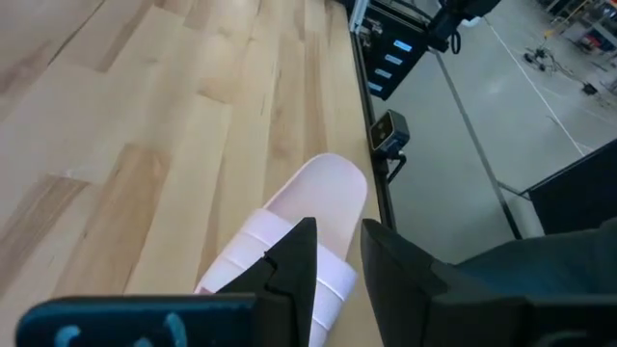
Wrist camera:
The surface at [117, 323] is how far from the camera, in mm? 35 millimetres.
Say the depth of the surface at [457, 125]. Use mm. 2270 millimetres.
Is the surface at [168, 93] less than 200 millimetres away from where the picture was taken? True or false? False.
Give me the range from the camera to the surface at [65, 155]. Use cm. 26 centimetres.
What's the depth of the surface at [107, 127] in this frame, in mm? 292 millimetres.
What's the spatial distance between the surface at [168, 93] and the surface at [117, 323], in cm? 36 centimetres.
